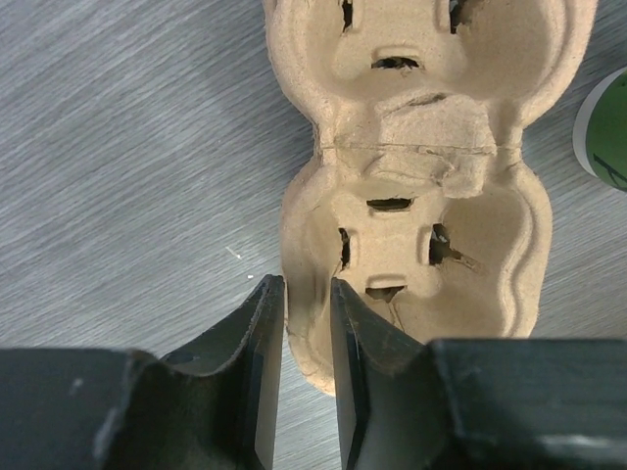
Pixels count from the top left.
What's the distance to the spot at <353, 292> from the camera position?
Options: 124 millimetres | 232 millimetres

124 millimetres

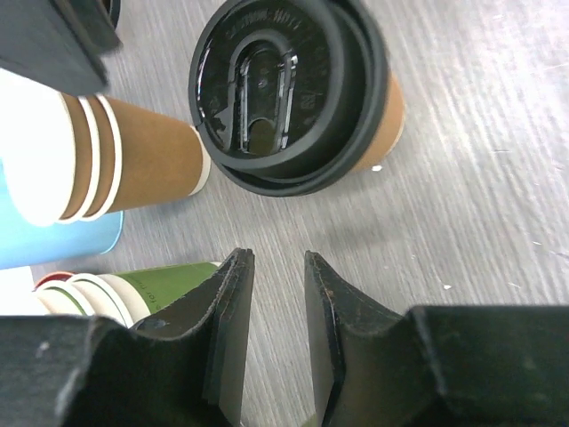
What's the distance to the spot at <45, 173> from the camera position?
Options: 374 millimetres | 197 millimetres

197 millimetres

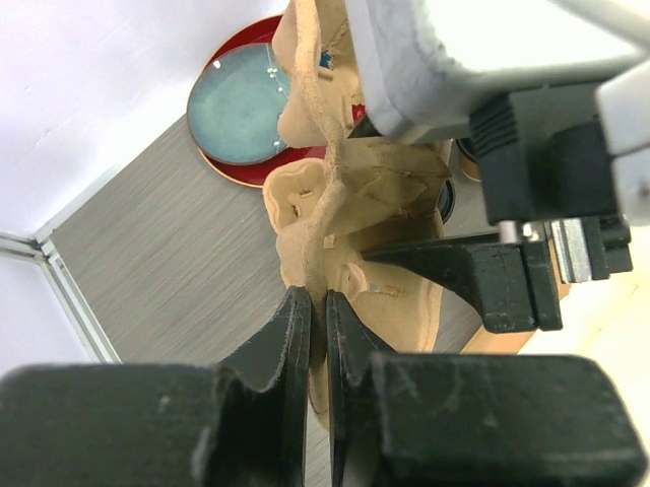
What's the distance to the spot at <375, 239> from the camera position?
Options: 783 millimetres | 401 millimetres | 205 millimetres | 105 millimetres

205 millimetres

